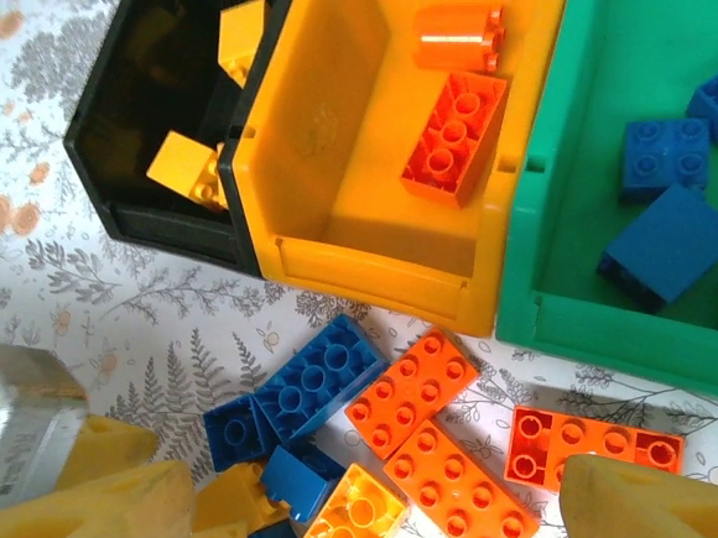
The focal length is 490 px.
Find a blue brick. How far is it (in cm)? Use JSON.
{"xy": [680, 238], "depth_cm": 18.4}
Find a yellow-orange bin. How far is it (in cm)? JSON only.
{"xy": [344, 104], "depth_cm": 26.2}
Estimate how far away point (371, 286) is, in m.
0.223
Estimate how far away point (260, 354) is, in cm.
27.9
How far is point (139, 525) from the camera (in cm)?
7.4
